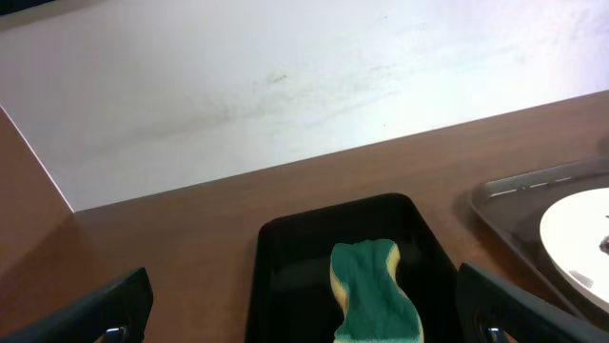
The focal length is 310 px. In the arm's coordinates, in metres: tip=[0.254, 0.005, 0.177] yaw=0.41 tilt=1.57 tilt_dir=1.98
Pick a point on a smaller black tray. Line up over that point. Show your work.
Smaller black tray: at (295, 310)
Where the gripper would land: below the image
Gap right in the image ≈ -0.053 m
Gap up in the image ≈ 0.153 m
Image right, in the arm's axes = (cos(yaw), sin(yaw)) = (cos(0.41), sin(0.41)) = (0.917, 0.399)
Image up, in the arm's axes = (-sin(yaw), cos(yaw)) = (-0.399, 0.917)
Move = gap right · image right + gap up · image up = -0.053 · (0.917, 0.399) + 0.153 · (-0.399, 0.917) = (-0.110, 0.119) m
New position = tip + move = (0.254, 0.005) + (-0.110, 0.119) = (0.144, 0.124) m
Length of the move = √((-0.110)² + 0.119²) = 0.162 m
Lined up before moving (within 0.02 m)? 0.162 ≥ 0.02, so no
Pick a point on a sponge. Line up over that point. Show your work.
Sponge: at (379, 311)
Where the gripper would land: below the image
Gap right in the image ≈ 0.027 m
Gap up in the image ≈ 0.108 m
Image right, in the arm's axes = (cos(yaw), sin(yaw)) = (cos(0.41), sin(0.41)) = (0.917, 0.399)
Image up, in the arm's axes = (-sin(yaw), cos(yaw)) = (-0.399, 0.917)
Move = gap right · image right + gap up · image up = 0.027 · (0.917, 0.399) + 0.108 · (-0.399, 0.917) = (-0.018, 0.110) m
New position = tip + move = (0.254, 0.005) + (-0.018, 0.110) = (0.236, 0.115) m
Length of the move = √((-0.018)² + 0.110²) = 0.111 m
Lined up before moving (within 0.02 m)? 0.111 ≥ 0.02, so no
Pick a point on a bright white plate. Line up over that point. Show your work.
Bright white plate: at (574, 229)
Where the gripper would land: below the image
Gap right in the image ≈ 0.242 m
Gap up in the image ≈ 0.187 m
Image right, in the arm's axes = (cos(yaw), sin(yaw)) = (cos(0.41), sin(0.41)) = (0.917, 0.399)
Image up, in the arm's axes = (-sin(yaw), cos(yaw)) = (-0.399, 0.917)
Move = gap right · image right + gap up · image up = 0.242 · (0.917, 0.399) + 0.187 · (-0.399, 0.917) = (0.147, 0.268) m
New position = tip + move = (0.254, 0.005) + (0.147, 0.268) = (0.401, 0.273) m
Length of the move = √(0.147² + 0.268²) = 0.306 m
Lined up before moving (within 0.02 m)? 0.306 ≥ 0.02, so no
